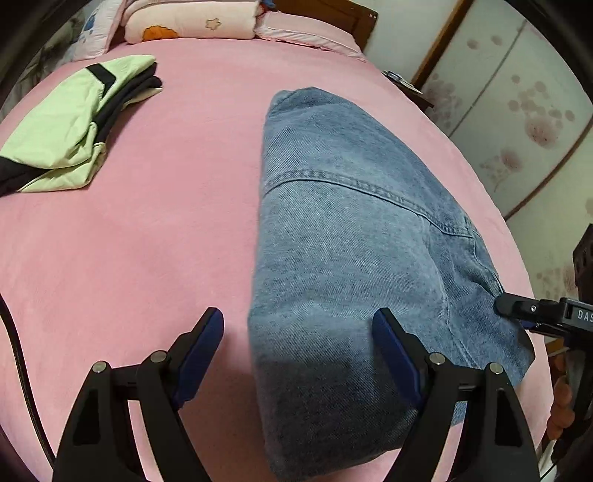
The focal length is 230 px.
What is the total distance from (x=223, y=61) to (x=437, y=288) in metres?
0.658

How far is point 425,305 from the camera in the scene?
133 millimetres

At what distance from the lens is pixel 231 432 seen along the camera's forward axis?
0.333ft

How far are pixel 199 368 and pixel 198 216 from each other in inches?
4.97

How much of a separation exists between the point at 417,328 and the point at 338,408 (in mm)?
70

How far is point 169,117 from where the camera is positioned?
234 mm

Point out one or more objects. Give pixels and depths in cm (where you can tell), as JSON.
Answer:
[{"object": "folded blue denim garment", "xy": [353, 223], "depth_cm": 13.8}, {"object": "pink bed", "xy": [149, 241], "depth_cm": 14.8}, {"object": "flowered sliding door", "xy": [519, 112]}]

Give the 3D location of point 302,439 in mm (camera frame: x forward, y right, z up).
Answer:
(81, 3, -88)

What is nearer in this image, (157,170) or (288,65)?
(157,170)

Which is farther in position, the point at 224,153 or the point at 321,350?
the point at 224,153

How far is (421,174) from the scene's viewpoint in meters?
0.202

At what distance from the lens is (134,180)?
17.2cm

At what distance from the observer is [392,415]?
0.274 ft

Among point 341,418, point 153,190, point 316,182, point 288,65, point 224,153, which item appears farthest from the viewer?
point 288,65

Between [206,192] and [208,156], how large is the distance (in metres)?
0.055

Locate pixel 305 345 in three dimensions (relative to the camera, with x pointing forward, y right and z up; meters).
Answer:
(0.100, 0.005, -0.043)

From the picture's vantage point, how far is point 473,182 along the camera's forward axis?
0.448m

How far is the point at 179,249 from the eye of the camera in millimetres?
153
